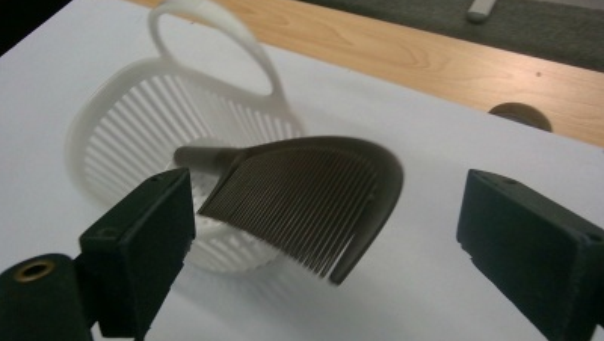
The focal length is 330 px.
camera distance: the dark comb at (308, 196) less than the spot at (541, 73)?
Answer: yes
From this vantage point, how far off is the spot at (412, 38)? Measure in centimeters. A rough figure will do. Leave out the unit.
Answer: 34
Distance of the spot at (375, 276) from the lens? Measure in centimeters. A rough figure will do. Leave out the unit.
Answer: 21
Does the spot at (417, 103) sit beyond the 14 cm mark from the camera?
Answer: yes
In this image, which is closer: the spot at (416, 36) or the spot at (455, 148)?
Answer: spot at (455, 148)
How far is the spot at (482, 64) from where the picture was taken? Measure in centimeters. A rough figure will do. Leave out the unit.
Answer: 31
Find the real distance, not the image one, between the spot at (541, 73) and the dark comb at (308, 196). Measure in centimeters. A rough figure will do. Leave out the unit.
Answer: 30
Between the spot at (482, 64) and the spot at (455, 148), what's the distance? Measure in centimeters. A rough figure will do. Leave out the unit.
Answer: 12
